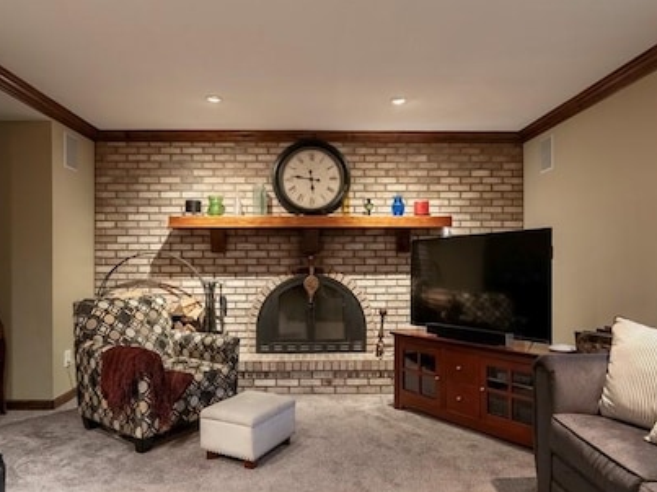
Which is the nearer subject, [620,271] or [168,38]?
[168,38]

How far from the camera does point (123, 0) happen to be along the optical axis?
2.35 meters

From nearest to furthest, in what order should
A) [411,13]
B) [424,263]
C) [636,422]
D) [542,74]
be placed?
[636,422], [411,13], [542,74], [424,263]

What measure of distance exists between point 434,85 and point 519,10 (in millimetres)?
1033

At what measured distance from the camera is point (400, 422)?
3.61 m

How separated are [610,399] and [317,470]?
4.90 ft

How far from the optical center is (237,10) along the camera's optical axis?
2.45m

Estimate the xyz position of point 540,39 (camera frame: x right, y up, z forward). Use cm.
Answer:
(114, 111, 284)

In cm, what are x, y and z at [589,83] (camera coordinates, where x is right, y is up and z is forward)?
(176, 109, 355)

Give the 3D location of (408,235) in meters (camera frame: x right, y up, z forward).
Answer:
(0.74, 0.09, 4.79)

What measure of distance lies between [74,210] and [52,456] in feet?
6.97

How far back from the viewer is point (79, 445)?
309 centimetres

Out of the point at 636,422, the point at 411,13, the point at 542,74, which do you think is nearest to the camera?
the point at 636,422

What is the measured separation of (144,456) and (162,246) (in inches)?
87.2

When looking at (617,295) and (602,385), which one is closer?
(602,385)

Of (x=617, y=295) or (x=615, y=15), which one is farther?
(x=617, y=295)

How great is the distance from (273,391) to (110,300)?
5.18ft

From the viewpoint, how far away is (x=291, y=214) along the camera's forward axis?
468 cm

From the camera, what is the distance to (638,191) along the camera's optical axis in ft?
10.5

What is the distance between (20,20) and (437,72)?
2.32 metres

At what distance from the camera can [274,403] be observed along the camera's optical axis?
2.98 m

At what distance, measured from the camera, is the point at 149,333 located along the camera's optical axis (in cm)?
365

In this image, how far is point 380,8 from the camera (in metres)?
2.45
